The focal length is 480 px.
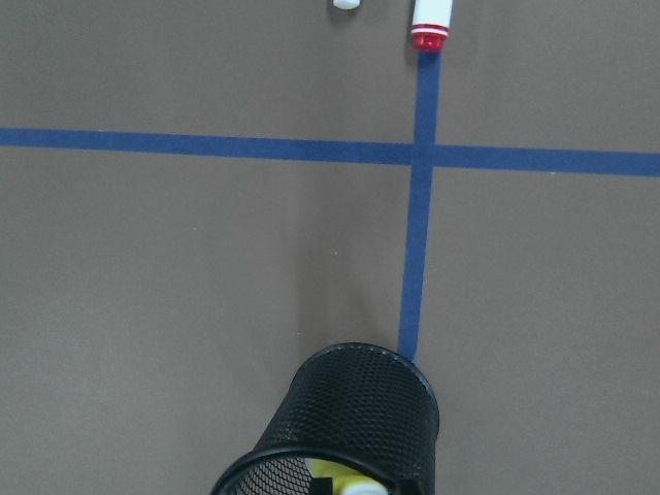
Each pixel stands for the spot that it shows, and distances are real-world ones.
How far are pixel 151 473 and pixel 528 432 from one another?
0.230 metres

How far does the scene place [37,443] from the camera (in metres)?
0.321

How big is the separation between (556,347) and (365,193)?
11.9 centimetres

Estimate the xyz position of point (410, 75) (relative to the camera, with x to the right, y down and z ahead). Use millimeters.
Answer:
(37, -80, 220)

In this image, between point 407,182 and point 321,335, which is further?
point 321,335

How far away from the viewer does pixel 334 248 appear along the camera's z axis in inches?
9.67

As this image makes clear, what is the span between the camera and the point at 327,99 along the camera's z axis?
0.755 ft

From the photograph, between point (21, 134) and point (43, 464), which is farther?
point (43, 464)

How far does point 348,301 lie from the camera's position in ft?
0.822

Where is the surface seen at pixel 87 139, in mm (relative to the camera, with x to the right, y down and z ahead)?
(-133, -60, 263)

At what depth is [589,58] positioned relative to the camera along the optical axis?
203 mm

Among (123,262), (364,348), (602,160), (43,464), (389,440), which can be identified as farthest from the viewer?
(43,464)

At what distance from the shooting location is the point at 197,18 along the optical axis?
9.26 inches

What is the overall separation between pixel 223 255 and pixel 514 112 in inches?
6.34

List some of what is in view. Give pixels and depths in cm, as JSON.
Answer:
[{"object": "yellow pen", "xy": [332, 474], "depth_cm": 20.4}]

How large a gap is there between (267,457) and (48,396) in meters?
0.208

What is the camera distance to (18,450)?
32.7 cm

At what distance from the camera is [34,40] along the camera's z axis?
0.842ft
